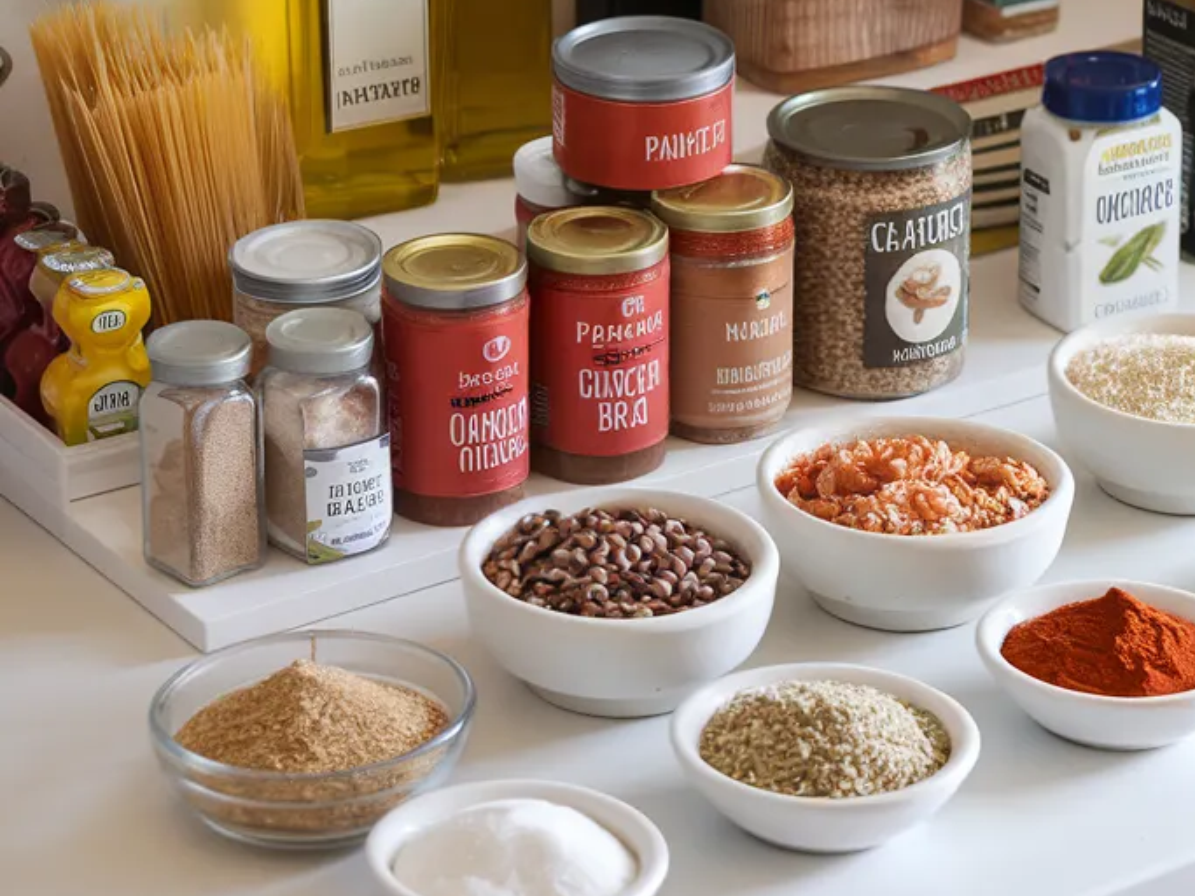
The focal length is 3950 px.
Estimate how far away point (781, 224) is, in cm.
177.2
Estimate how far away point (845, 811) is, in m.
1.550
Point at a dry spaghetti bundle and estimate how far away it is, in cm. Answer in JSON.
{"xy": [167, 147], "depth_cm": 177.9}
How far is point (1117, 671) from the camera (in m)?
1.634
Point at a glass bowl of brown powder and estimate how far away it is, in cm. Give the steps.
Pixel: (310, 734)
Edge pixels: (156, 756), (471, 709)
Apparent size = sqrt((471 - 156)**2 + (756 - 709)**2) = 318 px
Physical size ~ 12.8 cm
Distance = focal length * physical size / apparent size = 3950 * 12.8 / 318 = 159.0 cm
